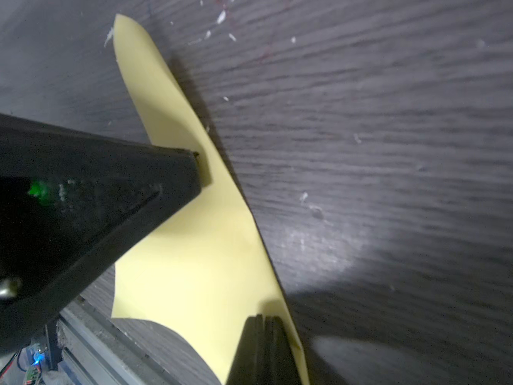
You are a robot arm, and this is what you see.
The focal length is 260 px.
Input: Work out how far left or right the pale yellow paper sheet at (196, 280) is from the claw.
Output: 3.4 cm to the left
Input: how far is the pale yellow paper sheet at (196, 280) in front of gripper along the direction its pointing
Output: 2.3 cm
